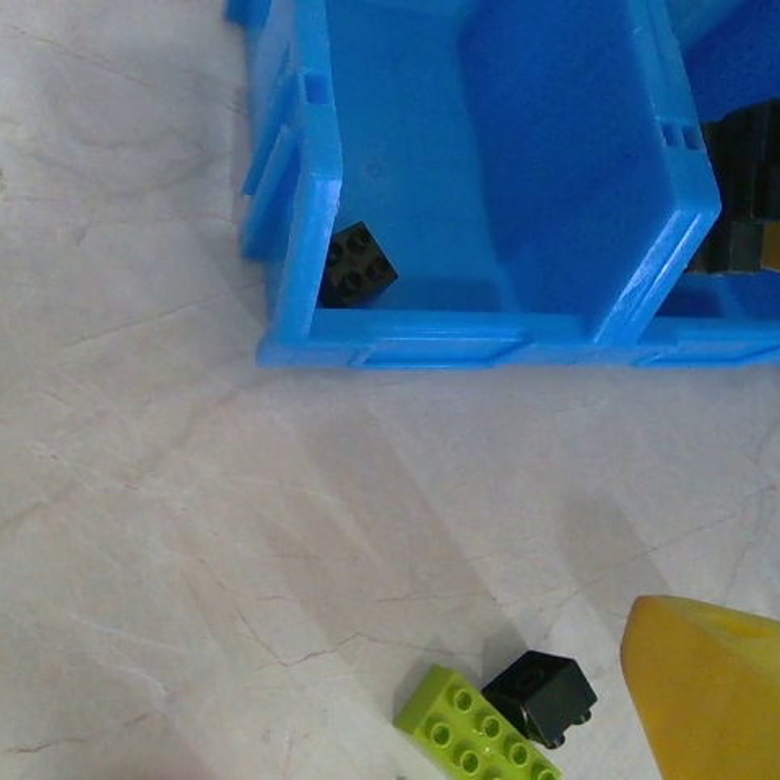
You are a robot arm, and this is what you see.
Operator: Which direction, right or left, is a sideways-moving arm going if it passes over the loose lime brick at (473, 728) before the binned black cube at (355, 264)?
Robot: left
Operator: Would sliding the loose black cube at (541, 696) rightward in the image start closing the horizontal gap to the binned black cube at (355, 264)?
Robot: no
